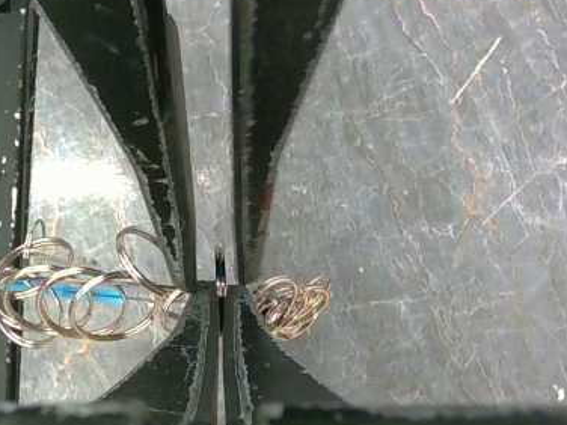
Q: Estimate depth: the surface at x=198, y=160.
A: 0.392 m
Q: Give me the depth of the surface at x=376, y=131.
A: 0.416 m
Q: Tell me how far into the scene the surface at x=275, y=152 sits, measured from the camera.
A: 0.109 m
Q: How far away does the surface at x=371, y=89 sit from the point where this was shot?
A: 0.422 m
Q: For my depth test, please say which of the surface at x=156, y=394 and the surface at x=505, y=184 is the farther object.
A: the surface at x=505, y=184
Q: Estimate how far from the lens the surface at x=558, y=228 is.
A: 0.425 m
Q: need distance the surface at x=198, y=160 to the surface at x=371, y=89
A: 0.133 m
